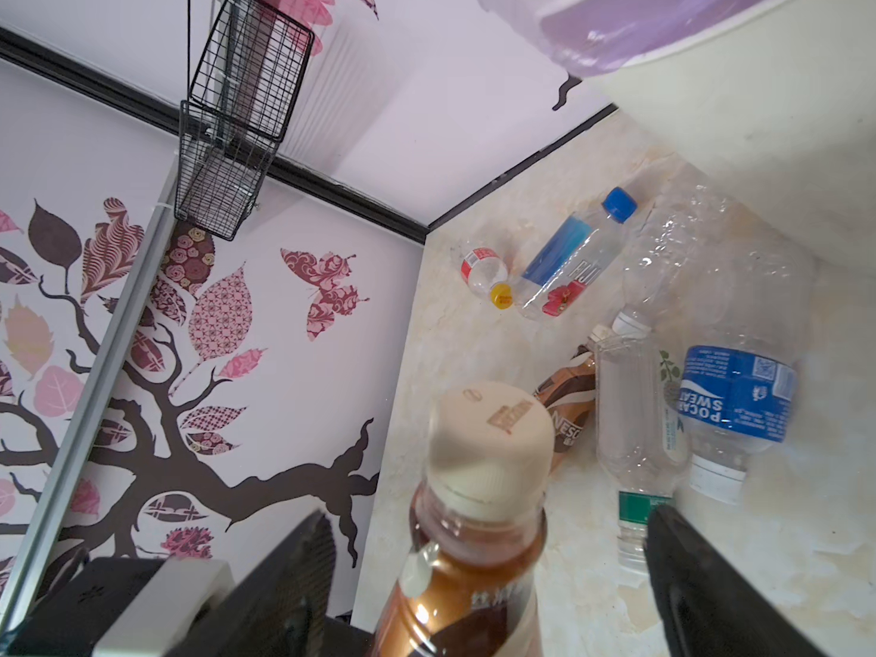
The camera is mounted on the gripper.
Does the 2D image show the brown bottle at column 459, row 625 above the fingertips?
No
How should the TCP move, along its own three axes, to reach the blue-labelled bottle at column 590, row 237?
Right 4.1 inches / down 1.7 inches / forward 13.8 inches
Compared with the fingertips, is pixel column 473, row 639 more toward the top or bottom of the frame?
Bottom
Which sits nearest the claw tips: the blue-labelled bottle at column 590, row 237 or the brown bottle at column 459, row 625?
The brown bottle
